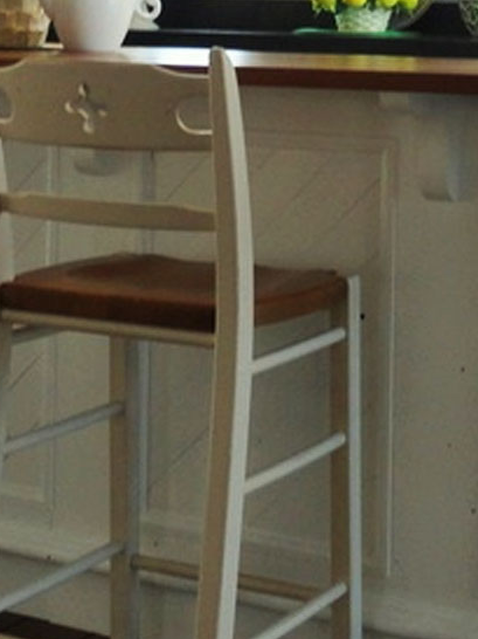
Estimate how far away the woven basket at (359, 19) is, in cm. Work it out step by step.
Edge pixels: (334, 19), (390, 21)
True size ≈ 17.0 cm
Size in pixels = sqrt((390 - 334)^2 + (21 - 19)^2) = 56 px
Focal length ≈ 1670 px
Distance = focal length * true size / size in pixels = 1670 * 17.0 / 56 = 507.0 cm
